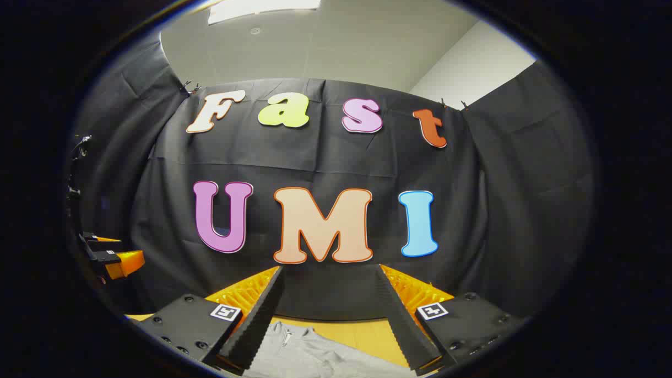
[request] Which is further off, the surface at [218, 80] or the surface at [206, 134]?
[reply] The surface at [218, 80]
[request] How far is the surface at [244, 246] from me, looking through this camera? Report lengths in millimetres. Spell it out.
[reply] Five hundred sixty-three millimetres
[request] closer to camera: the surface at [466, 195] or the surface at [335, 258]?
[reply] The surface at [335, 258]
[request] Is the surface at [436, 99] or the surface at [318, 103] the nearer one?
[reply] The surface at [318, 103]
